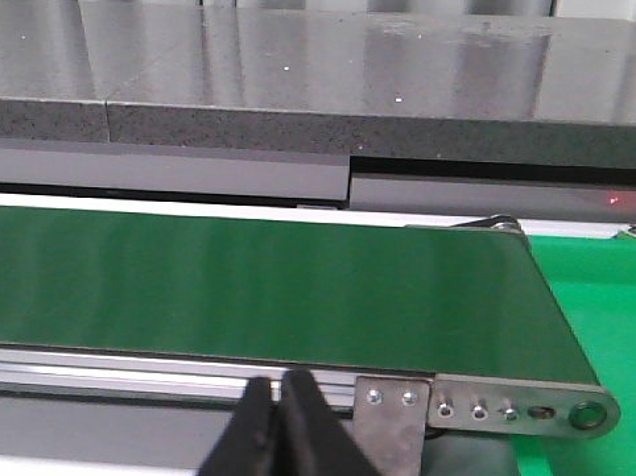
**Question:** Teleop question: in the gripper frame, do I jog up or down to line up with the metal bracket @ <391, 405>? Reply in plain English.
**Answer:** Go down.

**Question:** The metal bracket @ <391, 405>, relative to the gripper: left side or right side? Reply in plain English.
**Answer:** The metal bracket @ <391, 405>? right.

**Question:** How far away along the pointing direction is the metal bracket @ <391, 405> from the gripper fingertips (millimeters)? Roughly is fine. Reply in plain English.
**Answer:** 157 millimeters.

